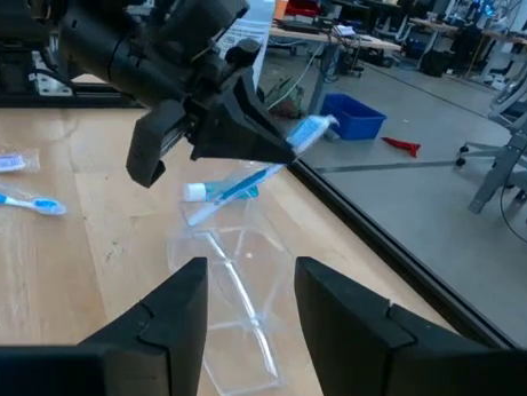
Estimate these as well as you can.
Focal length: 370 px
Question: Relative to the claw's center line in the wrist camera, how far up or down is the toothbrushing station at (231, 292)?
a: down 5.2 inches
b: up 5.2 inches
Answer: a

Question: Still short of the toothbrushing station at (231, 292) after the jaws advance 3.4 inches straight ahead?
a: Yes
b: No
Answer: a

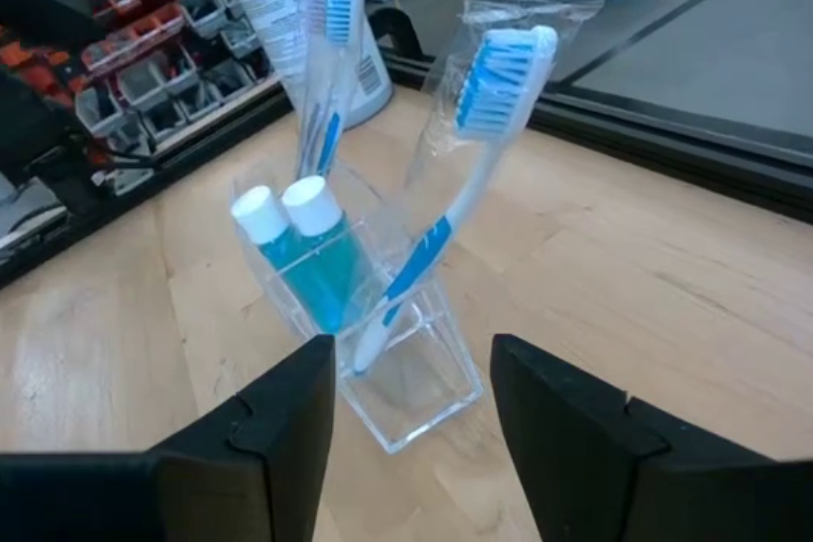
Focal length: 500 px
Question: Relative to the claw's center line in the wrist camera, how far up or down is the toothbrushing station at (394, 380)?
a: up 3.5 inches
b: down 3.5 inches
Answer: b

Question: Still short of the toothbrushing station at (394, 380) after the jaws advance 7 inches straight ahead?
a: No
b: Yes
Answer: a

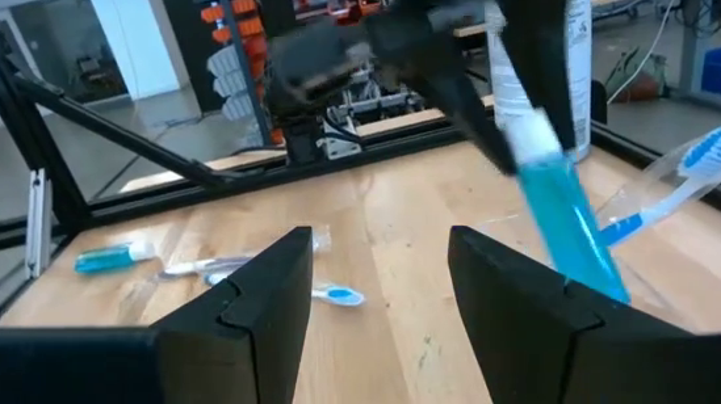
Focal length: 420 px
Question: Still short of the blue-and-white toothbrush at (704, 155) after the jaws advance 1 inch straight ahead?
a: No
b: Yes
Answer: b

